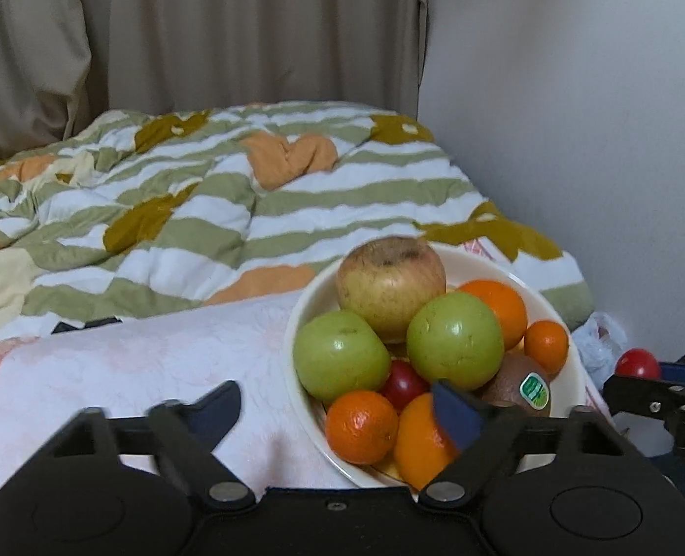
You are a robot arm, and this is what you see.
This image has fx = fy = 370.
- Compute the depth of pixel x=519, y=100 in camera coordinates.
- 74.8 cm.
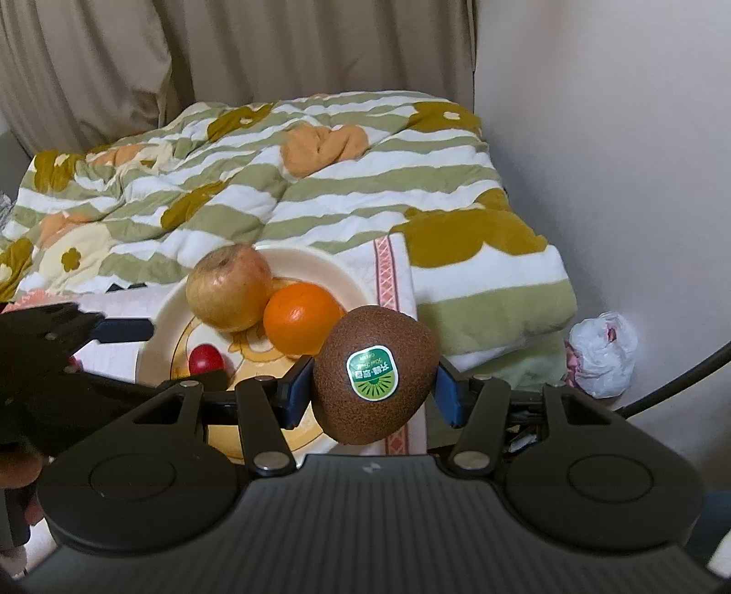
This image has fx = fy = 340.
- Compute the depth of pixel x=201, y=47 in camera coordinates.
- 94.1 cm.
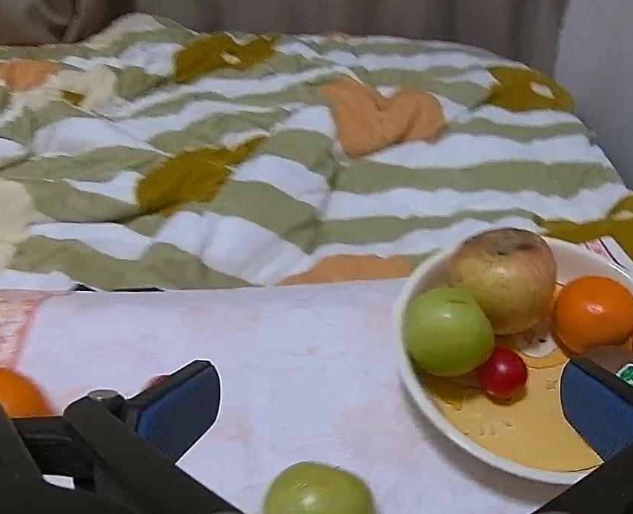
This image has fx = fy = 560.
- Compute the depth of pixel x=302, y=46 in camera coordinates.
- 117.1 cm.
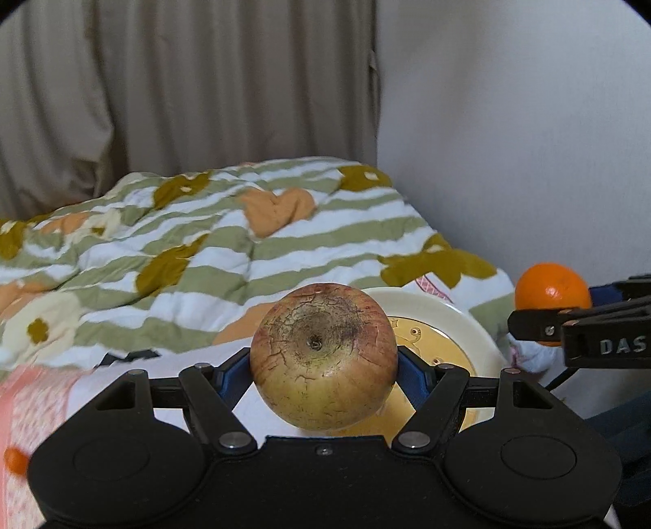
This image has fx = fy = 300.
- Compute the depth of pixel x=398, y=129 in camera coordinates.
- 104.1 cm.
